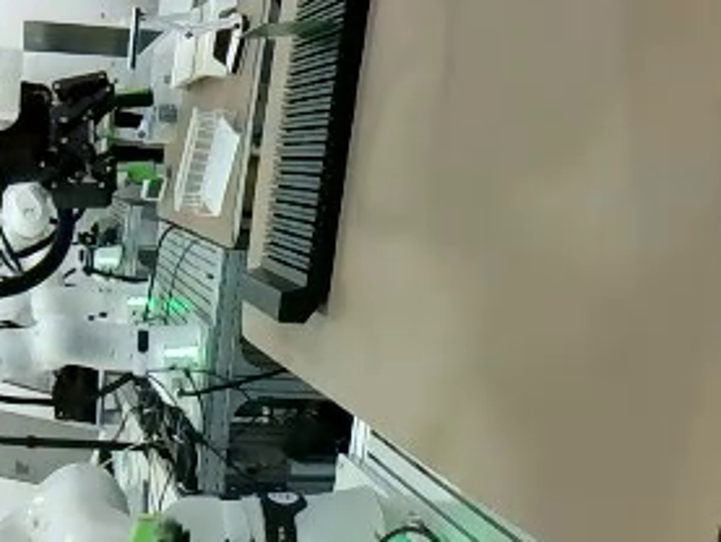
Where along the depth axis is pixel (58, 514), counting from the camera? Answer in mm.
967 millimetres

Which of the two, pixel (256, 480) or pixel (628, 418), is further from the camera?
pixel (256, 480)

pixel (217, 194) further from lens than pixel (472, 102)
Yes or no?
yes

